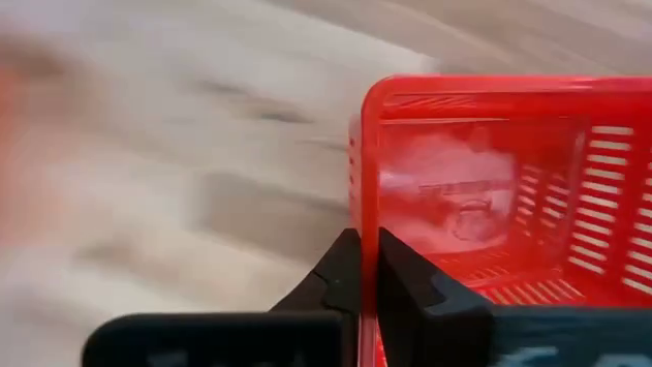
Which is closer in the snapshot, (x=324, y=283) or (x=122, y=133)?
(x=324, y=283)

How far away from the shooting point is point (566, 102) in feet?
0.526

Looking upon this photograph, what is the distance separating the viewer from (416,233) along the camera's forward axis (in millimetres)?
182

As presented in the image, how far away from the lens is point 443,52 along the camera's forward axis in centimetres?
17.1

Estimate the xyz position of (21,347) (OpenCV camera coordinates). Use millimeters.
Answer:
(-230, 124, 256)

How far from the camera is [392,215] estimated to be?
17.7 centimetres

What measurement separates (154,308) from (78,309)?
0.194 feet

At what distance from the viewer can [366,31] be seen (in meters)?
0.173

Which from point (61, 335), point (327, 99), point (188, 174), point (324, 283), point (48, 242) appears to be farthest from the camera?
point (61, 335)

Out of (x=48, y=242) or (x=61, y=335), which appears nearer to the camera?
(x=48, y=242)

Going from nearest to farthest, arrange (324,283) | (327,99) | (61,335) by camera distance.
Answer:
1. (324,283)
2. (327,99)
3. (61,335)

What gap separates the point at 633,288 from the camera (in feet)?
0.540

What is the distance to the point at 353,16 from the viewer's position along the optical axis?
0.565 ft

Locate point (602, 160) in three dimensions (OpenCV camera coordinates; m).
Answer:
(0.145, -0.012, 0.171)

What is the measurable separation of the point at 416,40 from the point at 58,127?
0.216 metres

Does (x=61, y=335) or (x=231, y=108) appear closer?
(x=231, y=108)

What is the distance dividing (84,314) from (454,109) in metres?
0.280

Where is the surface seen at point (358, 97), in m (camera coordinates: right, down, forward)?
(0.017, -0.046, 0.182)

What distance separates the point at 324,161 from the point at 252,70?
0.064 meters

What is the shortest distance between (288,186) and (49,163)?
154mm

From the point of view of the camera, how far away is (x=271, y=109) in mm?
189

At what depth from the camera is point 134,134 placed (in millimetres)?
202

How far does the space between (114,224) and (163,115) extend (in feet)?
0.271
